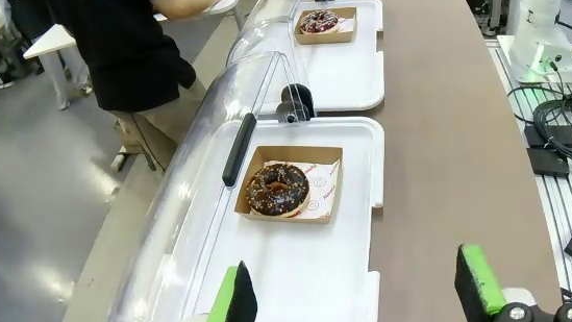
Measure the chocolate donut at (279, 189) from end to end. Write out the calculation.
Actual size ≈ 9.0 cm
Endpoints: (247, 190), (308, 190)
Apparent size = 308 - 247 = 61 px
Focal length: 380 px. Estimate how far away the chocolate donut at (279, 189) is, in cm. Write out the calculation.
Distance from the camera = focal length · actual size / apparent size = 380 · 9.0 / 61 = 56.1 cm
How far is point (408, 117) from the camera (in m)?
0.656
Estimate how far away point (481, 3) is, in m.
2.510
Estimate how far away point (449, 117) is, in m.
0.645
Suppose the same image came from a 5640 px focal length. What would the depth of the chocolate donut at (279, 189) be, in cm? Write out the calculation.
Distance from the camera = focal length · actual size / apparent size = 5640 · 9.0 / 61 = 832.1 cm
